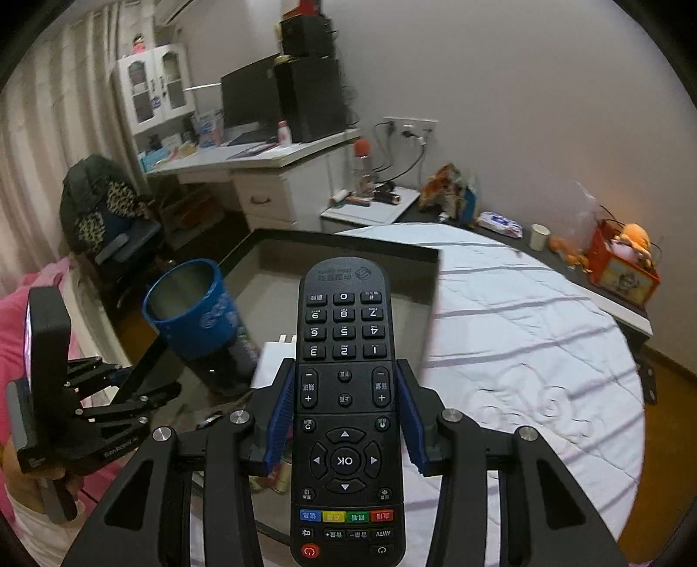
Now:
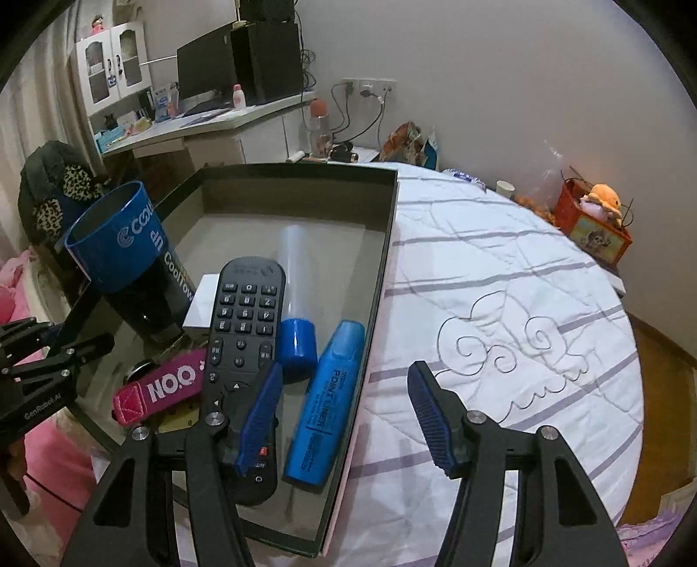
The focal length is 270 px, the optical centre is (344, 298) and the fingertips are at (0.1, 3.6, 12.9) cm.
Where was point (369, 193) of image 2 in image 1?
[413, 267]
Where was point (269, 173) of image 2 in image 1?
[322, 241]
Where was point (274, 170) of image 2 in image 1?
[329, 236]
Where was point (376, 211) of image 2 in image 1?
[419, 282]
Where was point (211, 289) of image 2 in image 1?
[274, 357]
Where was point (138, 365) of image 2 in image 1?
[210, 416]
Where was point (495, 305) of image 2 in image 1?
[517, 377]
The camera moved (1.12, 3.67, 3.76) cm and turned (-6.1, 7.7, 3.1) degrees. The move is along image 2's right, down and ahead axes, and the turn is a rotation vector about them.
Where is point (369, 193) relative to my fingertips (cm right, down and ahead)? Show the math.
Same point in image 1: (413, 267)
Lens distortion: too large to triangulate
Depth ~ 24.4 cm
Right of the camera ~ 2.4 cm
Down from the camera ~ -10.1 cm
Offset = (right, down, depth) - fingertips = (2.4, -10.1, 24.4) - (0.1, 3.6, 12.9) = (2.3, -13.7, 11.5) cm
Between the fingers? no
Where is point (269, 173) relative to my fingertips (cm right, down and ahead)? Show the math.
Same point in image 1: (322, 241)
Lens distortion: too large to triangulate
Depth ~ 25.4 cm
Right of the camera ~ -7.8 cm
Down from the camera ~ -13.2 cm
Offset = (right, down, depth) - fingertips = (-7.8, -13.2, 25.4) - (0.1, 3.6, 12.9) = (-7.9, -16.8, 12.5) cm
Between the fingers? no
